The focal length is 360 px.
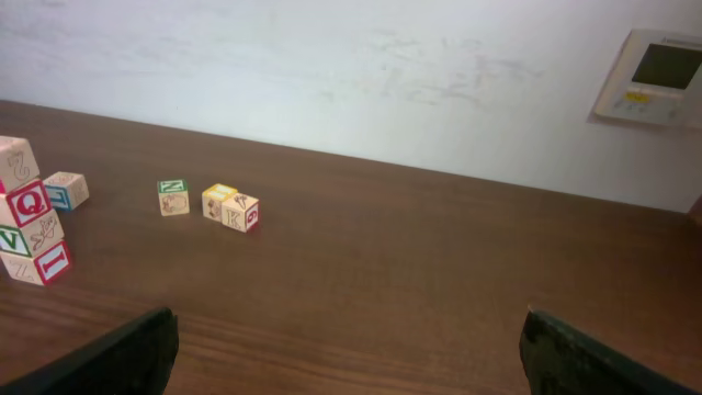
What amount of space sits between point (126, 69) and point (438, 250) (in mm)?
581

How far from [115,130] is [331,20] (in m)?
0.403

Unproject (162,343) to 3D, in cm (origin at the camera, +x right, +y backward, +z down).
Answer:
(-4.6, -8.8, 3.7)

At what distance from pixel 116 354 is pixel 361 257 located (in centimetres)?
32.9

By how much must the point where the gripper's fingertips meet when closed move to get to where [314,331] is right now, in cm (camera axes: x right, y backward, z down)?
(-2.8, -20.3, 7.9)

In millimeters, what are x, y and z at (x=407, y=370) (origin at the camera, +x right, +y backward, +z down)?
(47, -278, 137)

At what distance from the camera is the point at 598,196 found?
0.628 metres

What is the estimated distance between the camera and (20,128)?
0.551m

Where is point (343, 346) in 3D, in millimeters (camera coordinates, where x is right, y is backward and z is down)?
(-3, -289, 122)

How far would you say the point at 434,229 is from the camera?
462 mm

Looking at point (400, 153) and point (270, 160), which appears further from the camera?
point (400, 153)

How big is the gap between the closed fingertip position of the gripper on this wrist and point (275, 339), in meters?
0.216

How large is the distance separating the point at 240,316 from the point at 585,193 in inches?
24.29

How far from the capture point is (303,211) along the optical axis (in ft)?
1.501

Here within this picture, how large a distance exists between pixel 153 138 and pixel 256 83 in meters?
0.193

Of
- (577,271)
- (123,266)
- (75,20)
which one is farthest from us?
(75,20)

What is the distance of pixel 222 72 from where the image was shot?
0.582m

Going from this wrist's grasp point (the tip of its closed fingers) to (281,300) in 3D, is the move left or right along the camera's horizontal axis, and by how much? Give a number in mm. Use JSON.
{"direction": "left", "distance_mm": 60}

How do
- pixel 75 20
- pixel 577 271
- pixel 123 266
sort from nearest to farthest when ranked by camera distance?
pixel 123 266 → pixel 577 271 → pixel 75 20

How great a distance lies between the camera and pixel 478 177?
0.633 metres

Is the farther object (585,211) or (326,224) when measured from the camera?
(585,211)

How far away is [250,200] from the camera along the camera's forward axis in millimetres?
400

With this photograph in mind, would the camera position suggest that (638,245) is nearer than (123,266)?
No

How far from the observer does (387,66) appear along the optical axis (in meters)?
0.552

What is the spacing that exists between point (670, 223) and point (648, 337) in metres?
0.346

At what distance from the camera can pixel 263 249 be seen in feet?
1.248

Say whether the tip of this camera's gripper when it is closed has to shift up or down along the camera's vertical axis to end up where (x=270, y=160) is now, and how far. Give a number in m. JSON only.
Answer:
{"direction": "up", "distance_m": 0.092}
